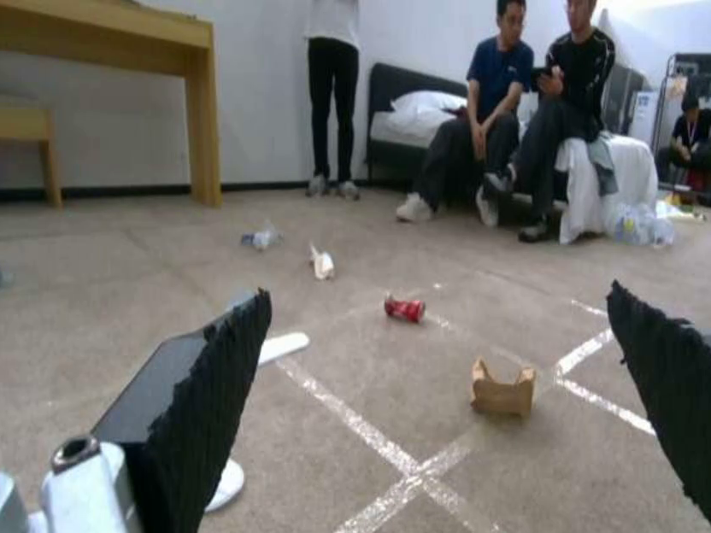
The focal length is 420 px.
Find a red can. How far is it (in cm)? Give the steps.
Location: (403, 309)
Opposite edges: (382, 306), (424, 313)
Apparent size = √((424 - 382)² + (313 - 306)²) = 43 px
Physical size ≈ 13.8 cm
Depth = focal length · physical size / apparent size = 420 · 13.8 / 43 = 134.8 cm
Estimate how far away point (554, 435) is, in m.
0.927
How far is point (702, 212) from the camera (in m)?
4.652
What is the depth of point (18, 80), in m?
2.145
